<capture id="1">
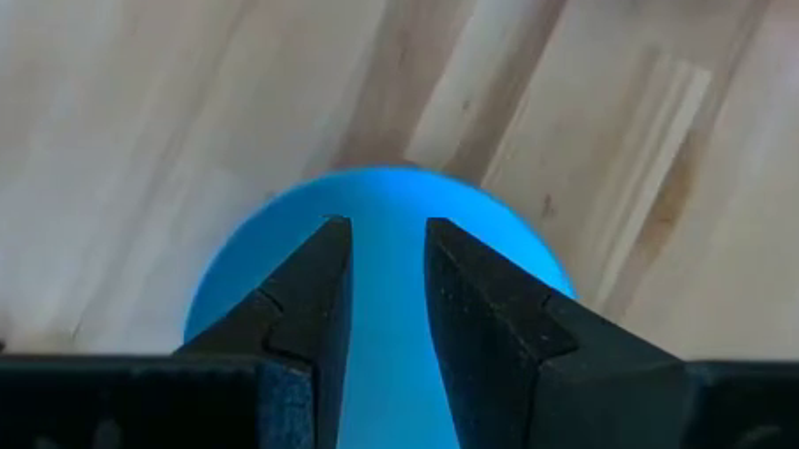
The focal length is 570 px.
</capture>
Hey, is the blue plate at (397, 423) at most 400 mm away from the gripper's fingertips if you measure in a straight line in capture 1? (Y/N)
Y
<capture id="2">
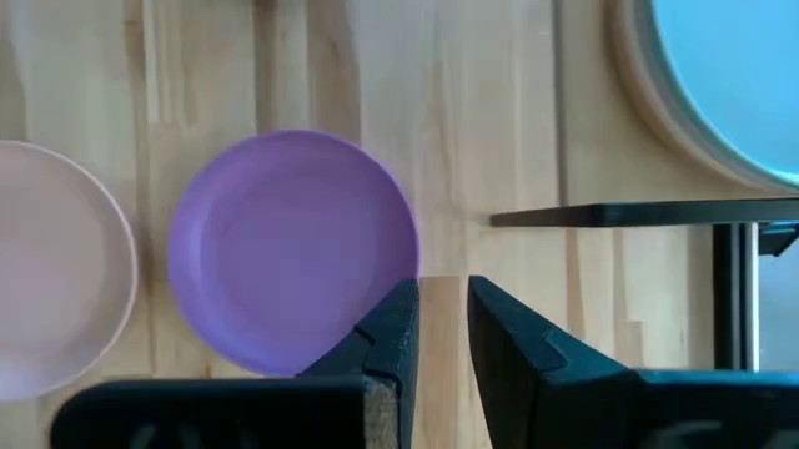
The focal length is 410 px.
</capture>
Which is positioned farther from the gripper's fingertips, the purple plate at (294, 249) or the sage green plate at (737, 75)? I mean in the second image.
The purple plate
